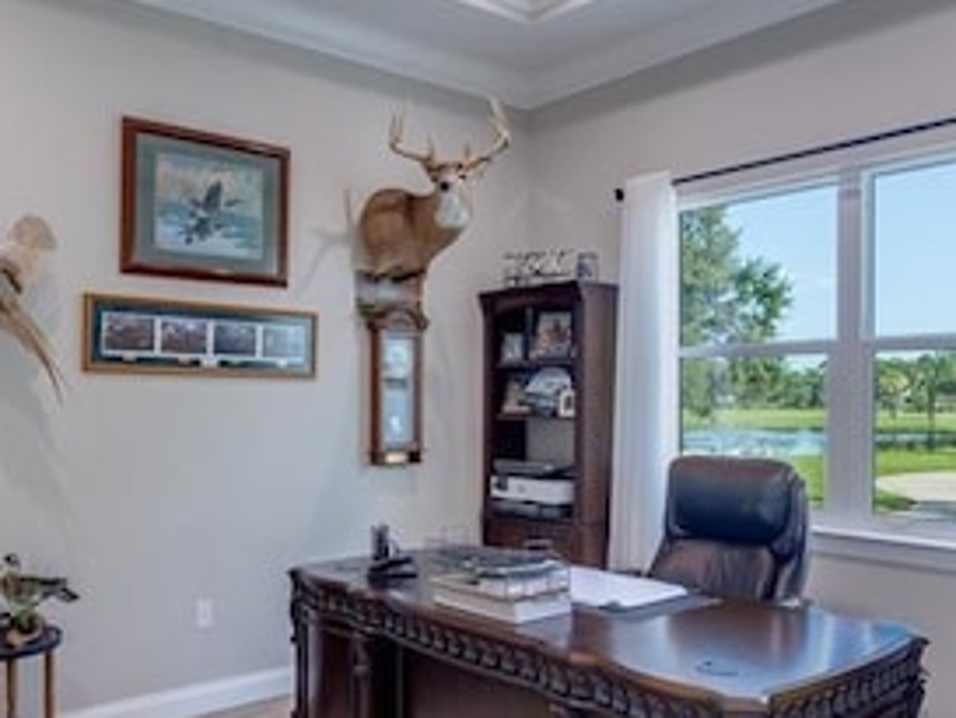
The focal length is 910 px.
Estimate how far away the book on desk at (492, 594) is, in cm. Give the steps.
Edge pixels: (430, 591), (570, 591)
Actual size: about 37.0 cm
Size in pixels = 570 - 430 = 140 px
Distance = focal length * actual size / size in pixels = 910 * 37.0 / 140 = 240.5 cm
